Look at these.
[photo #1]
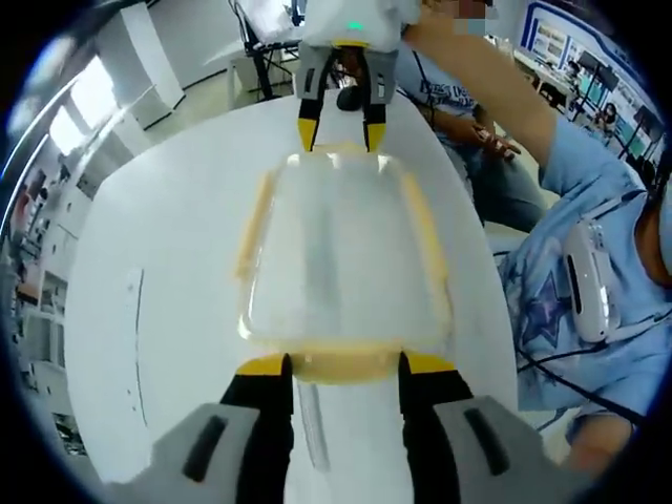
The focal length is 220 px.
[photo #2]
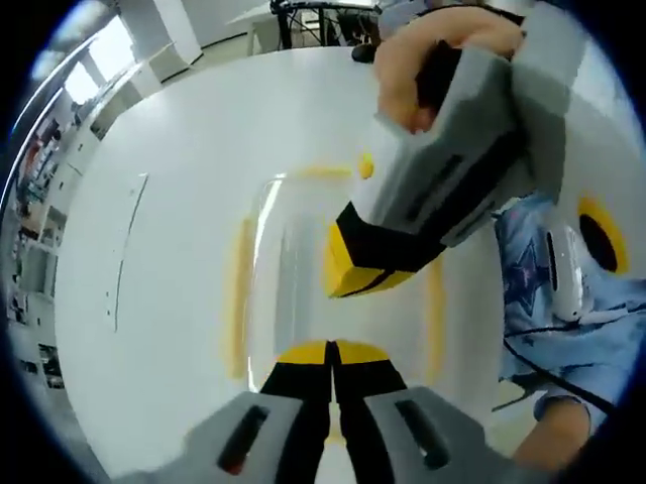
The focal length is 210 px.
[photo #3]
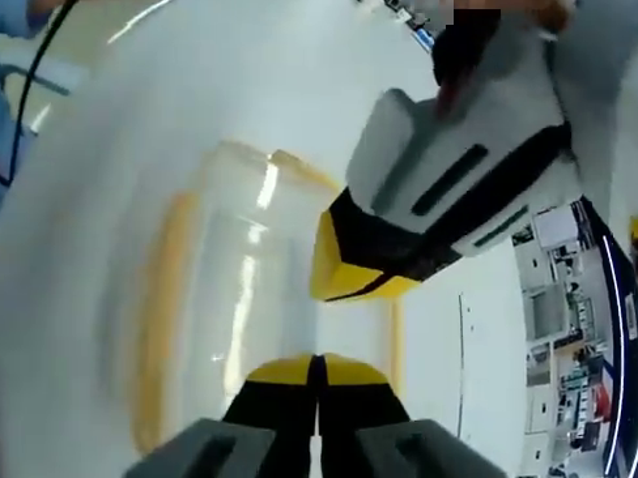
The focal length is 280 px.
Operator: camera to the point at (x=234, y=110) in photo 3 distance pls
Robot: Roughly 0.243 m.
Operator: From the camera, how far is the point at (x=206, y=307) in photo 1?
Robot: I'd estimate 0.249 m.
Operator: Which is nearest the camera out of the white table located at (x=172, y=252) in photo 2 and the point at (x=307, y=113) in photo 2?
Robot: The white table located at (x=172, y=252) in photo 2 is nearer.
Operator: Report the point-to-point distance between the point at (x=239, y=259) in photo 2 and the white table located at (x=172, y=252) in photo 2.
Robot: About 0.111 m.
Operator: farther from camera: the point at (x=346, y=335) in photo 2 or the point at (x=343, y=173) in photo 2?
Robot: I think the point at (x=343, y=173) in photo 2.
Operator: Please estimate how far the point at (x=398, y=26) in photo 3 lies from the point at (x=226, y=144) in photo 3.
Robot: I get 1.311 m.
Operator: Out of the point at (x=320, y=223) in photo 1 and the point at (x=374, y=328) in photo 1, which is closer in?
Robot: That's the point at (x=374, y=328) in photo 1.
